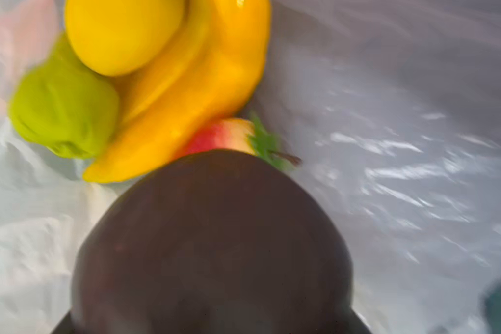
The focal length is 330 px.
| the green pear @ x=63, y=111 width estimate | 67 mm |
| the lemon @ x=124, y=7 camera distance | 183 mm |
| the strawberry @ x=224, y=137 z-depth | 188 mm |
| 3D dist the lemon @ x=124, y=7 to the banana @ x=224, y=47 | 59 mm |
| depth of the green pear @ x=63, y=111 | 205 mm |
